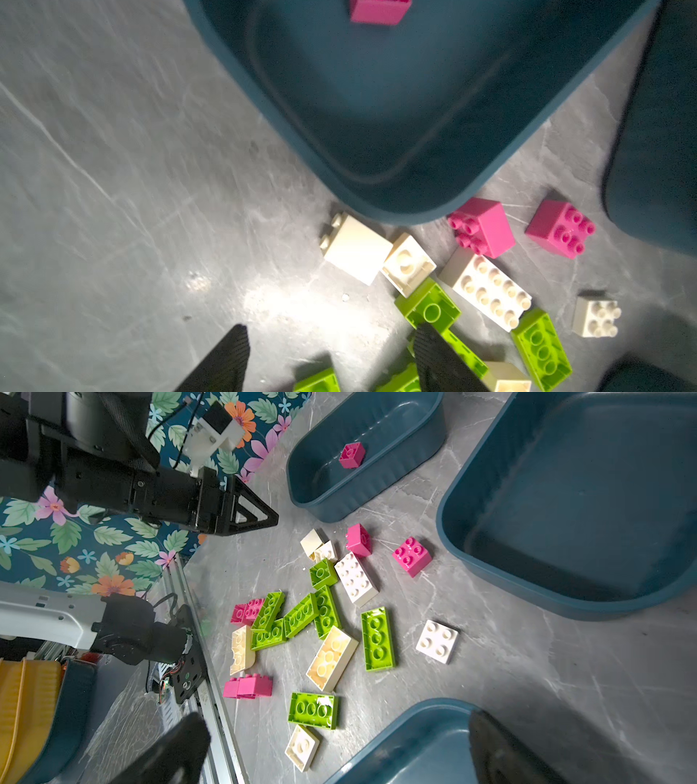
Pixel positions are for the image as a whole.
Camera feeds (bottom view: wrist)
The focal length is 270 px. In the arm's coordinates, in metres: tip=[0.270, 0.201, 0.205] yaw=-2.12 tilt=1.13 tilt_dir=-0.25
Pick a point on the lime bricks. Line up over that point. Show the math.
Lime bricks: pixel (300, 615)
Where the gripper would land: (447, 743)
Offset right in the image ≈ -0.161 m
Offset up in the image ≈ 0.150 m
Image right, in the arm's axes = (cos(yaw), sin(yaw)) = (cos(-2.12), sin(-2.12)) = (-0.522, -0.853)
Image up, in the arm's axes = (-sin(yaw), cos(yaw)) = (0.853, -0.522)
Move = offset right · image right + offset up · image up = -0.161 · (-0.522, -0.853) + 0.150 · (0.853, -0.522) = (0.212, 0.059) m
Target = tip + move = (0.270, 0.201) + (0.212, 0.059) = (0.482, 0.260) m
Distance to move = √(0.212² + 0.059²) = 0.220 m
Lined up before moving (within 0.02 m)? 0.220 ≥ 0.02, so no
